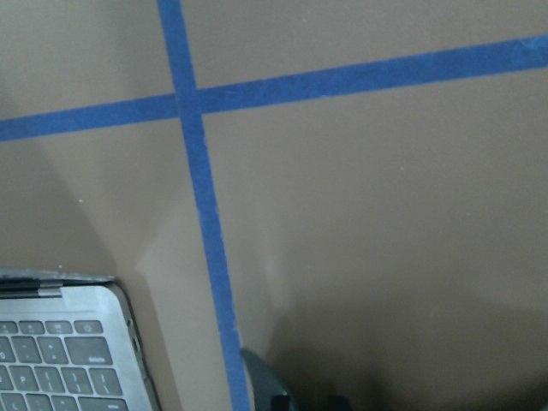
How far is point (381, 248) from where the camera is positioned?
15.8 centimetres

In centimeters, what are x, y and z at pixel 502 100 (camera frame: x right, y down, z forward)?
(7.7, -3.5, 13.3)

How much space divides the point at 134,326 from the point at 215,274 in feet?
0.20

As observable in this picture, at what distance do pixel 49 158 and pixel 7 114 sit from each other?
0.03 meters

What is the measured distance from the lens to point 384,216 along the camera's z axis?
155 millimetres

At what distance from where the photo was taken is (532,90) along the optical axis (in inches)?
5.12

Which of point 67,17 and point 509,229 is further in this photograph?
point 67,17

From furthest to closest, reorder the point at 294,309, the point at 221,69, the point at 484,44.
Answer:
the point at 294,309
the point at 221,69
the point at 484,44

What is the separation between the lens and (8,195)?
0.20 metres

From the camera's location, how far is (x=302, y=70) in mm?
148

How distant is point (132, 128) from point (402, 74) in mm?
114

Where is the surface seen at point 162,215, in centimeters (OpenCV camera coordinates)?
(-5.2, 0.5, 18.2)

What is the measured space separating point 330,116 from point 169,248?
0.315 ft

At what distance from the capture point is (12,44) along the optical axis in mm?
178

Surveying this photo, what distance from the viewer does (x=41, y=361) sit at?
21.7 centimetres

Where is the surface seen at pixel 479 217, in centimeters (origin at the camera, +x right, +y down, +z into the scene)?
(7.6, 0.5, 14.5)

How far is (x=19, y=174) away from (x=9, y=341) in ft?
0.32

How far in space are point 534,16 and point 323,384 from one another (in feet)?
0.54

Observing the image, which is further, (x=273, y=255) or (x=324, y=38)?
(x=273, y=255)

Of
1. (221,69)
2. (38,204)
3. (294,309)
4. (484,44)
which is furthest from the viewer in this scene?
(38,204)

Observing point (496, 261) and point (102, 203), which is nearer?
point (496, 261)

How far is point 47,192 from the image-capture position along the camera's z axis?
196mm

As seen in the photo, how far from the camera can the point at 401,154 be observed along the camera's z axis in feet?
0.48
